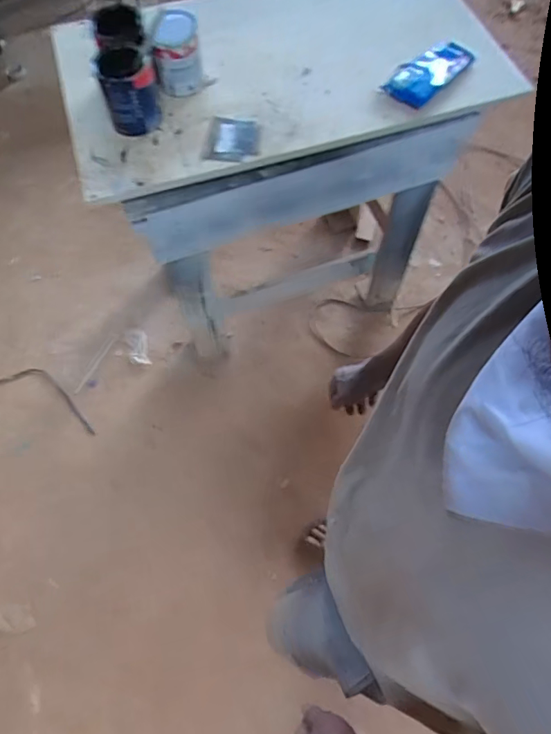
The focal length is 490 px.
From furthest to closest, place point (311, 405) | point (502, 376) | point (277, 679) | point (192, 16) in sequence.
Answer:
1. point (311, 405)
2. point (277, 679)
3. point (192, 16)
4. point (502, 376)

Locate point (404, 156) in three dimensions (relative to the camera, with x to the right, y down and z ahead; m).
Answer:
(0.286, -0.466, 1.092)

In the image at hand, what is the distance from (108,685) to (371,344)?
1.23 m

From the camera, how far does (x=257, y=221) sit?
1.10m

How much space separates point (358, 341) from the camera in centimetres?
169.6

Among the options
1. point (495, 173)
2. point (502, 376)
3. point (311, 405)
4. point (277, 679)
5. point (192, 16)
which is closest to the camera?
point (502, 376)

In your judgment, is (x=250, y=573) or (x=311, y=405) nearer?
(x=250, y=573)

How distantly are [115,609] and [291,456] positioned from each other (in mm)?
643

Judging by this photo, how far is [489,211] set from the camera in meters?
1.82

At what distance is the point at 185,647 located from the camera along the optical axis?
1315 mm

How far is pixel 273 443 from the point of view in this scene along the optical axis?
151.9cm

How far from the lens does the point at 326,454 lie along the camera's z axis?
1501 millimetres

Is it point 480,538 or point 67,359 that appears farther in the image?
point 67,359

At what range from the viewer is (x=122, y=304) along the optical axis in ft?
5.55

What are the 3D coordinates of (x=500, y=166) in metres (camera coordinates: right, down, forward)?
(0.882, -0.788, 1.937)

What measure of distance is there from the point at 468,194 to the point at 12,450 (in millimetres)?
1859

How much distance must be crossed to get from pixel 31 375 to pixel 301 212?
1056 millimetres

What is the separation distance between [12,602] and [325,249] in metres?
1.47

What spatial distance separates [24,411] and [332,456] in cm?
98.6

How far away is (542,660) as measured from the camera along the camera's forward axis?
0.20 m

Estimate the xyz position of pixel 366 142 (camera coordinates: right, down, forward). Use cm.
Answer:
(18.9, -46.4, 102.2)

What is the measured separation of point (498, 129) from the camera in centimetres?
185.6
